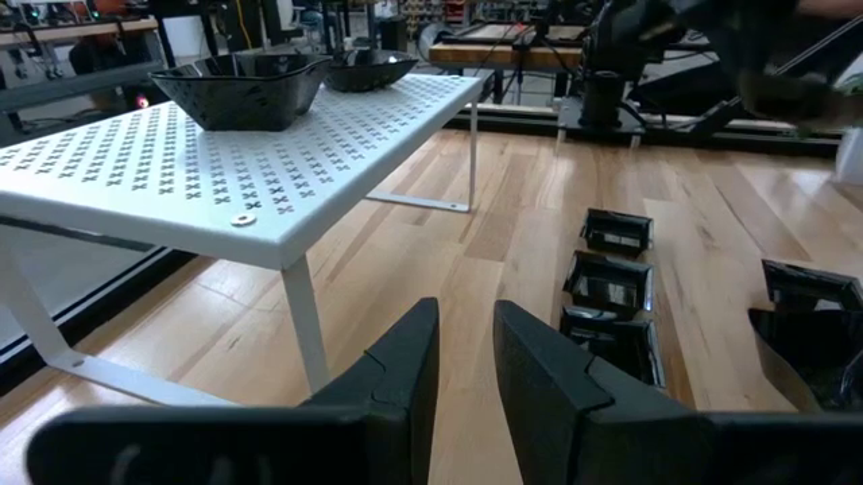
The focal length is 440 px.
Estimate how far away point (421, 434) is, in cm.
6.2
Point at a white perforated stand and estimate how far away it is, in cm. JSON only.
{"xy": [235, 196], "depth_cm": 19.1}
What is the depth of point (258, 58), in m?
0.32
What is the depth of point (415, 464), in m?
0.06
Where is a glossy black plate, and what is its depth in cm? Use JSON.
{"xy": [240, 92], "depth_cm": 26.3}
